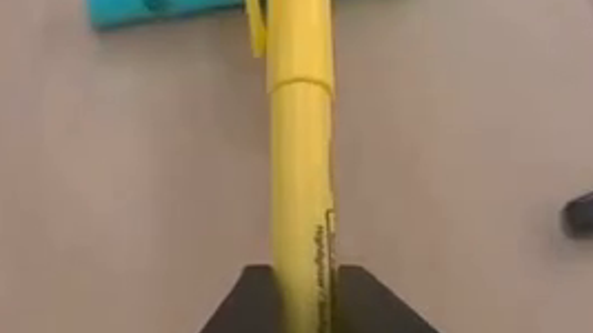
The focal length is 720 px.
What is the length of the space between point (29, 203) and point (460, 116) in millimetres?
130

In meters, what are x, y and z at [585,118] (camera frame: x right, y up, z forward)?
(0.086, 0.014, 0.226)

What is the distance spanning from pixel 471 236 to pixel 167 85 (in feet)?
0.343

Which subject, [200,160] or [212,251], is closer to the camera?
[212,251]

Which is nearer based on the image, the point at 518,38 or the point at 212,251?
the point at 212,251

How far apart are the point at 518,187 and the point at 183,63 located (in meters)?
0.111

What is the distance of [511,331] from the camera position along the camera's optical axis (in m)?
0.178

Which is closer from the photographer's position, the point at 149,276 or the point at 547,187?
the point at 149,276

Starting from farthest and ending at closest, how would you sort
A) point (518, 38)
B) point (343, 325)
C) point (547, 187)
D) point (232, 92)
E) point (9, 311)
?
point (518, 38) → point (232, 92) → point (547, 187) → point (9, 311) → point (343, 325)

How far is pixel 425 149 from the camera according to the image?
216 mm

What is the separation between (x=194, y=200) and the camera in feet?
0.658

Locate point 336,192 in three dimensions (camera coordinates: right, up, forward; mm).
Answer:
(11, -7, 204)

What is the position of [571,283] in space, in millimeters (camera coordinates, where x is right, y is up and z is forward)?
(68, -29, 187)

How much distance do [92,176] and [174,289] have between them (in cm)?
4.6

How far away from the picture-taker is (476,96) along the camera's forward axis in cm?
23.0

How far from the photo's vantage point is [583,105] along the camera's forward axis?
229 millimetres

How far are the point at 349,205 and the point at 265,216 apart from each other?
23 mm

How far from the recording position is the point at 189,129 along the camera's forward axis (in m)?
0.218

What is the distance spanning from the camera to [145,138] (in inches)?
8.47

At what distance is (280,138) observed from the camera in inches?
4.57

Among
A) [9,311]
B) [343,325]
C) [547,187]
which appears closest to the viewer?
[343,325]

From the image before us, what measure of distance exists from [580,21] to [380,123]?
0.285 ft

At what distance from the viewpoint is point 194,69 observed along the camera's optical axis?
236 mm
